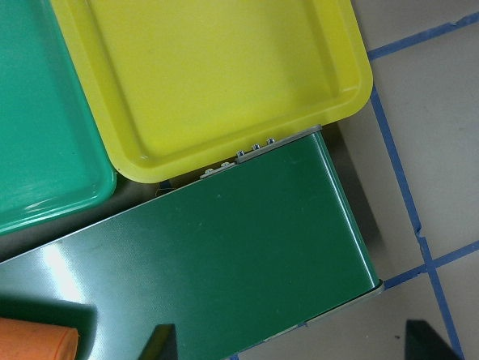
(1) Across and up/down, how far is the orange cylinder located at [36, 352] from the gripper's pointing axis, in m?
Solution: Shift 0.186 m left and 0.078 m down.
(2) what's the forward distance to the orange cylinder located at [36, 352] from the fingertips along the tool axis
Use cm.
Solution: Looks like 12.2 cm.
